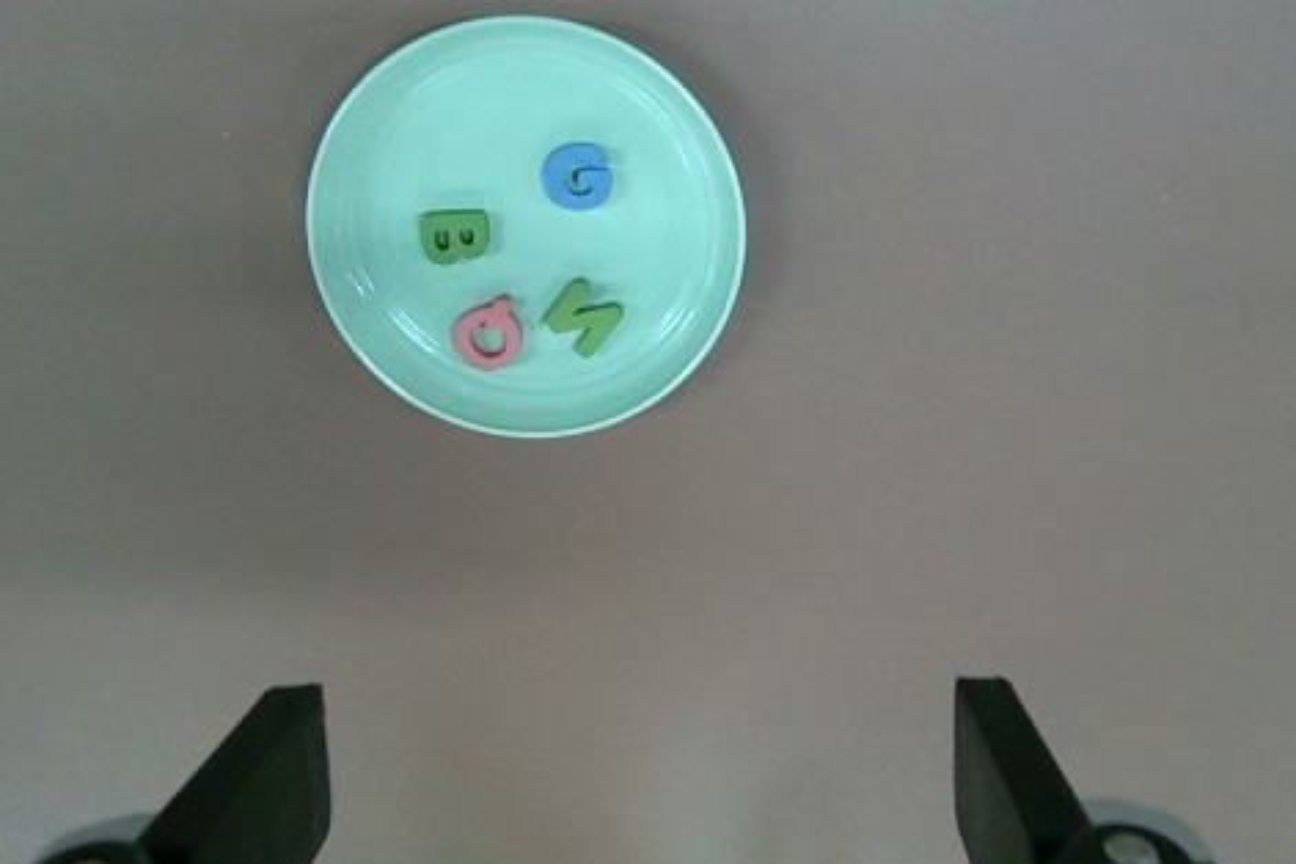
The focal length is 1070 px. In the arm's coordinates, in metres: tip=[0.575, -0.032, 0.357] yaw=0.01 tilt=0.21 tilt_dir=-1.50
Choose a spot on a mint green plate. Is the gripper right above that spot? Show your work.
Mint green plate: pixel (392, 133)
Spot straight below the gripper: (669, 198)
Offset right in the picture ≈ -0.126 m
Offset up in the picture ≈ 0.032 m
Picture right, in the arm's axes = (cos(yaw), sin(yaw)) = (cos(0.01), sin(0.01)) = (1.000, 0.010)
Picture up, in the arm's axes = (-sin(yaw), cos(yaw)) = (-0.010, 1.000)
Move = offset right · picture right + offset up · picture up = -0.126 · (1.000, 0.010) + 0.032 · (-0.010, 1.000) = (-0.126, 0.031) m
New position = tip + move = (0.575, -0.032) + (-0.126, 0.031) = (0.449, -0.001) m
Length of the move = √((-0.126)² + 0.031²) = 0.130 m
Lined up (within 0.02 m)? 0.130 ≥ 0.02, so no
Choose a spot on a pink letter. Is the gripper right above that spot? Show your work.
Pink letter: pixel (491, 331)
Spot straight below the gripper: (669, 198)
Offset right in the picture ≈ -0.088 m
Offset up in the picture ≈ -0.064 m
Picture right, in the arm's axes = (cos(yaw), sin(yaw)) = (cos(0.01), sin(0.01)) = (1.000, 0.010)
Picture up, in the arm's axes = (-sin(yaw), cos(yaw)) = (-0.010, 1.000)
Move = offset right · picture right + offset up · picture up = -0.088 · (1.000, 0.010) + (-0.064) · (-0.010, 1.000) = (-0.087, -0.065) m
New position = tip + move = (0.575, -0.032) + (-0.087, -0.065) = (0.488, -0.097) m
Length of the move = √((-0.087)² + (-0.065)²) = 0.109 m
Lined up (within 0.02 m)? 0.109 ≥ 0.02, so no
